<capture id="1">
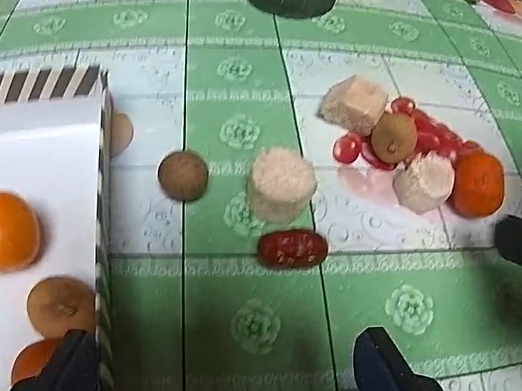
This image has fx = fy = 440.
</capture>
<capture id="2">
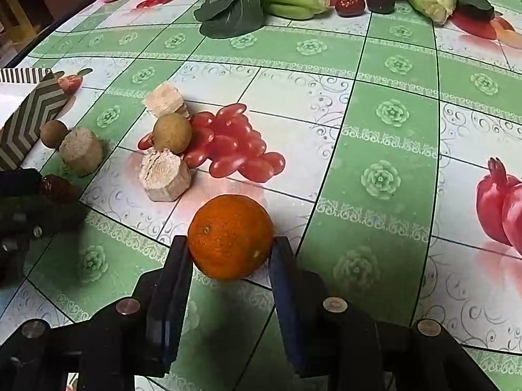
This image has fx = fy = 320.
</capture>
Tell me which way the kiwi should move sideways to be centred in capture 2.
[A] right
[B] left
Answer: A
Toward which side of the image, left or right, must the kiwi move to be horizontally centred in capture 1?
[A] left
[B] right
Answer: B
